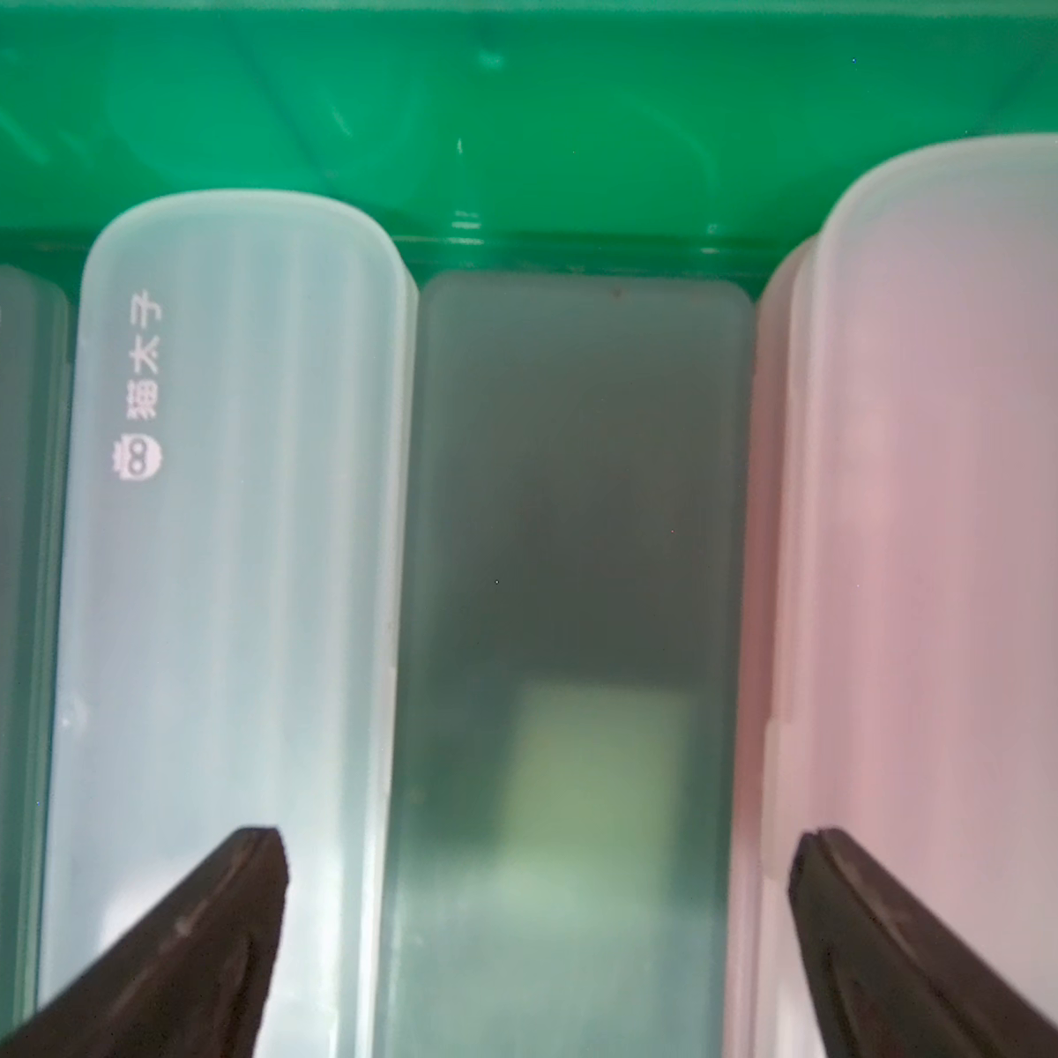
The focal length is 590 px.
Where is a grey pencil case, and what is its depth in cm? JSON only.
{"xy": [577, 550], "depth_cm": 11.9}
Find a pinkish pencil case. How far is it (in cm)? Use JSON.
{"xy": [1035, 594], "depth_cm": 10.3}
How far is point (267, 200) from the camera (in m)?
0.13
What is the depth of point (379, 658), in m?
0.12
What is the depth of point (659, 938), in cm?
11.5
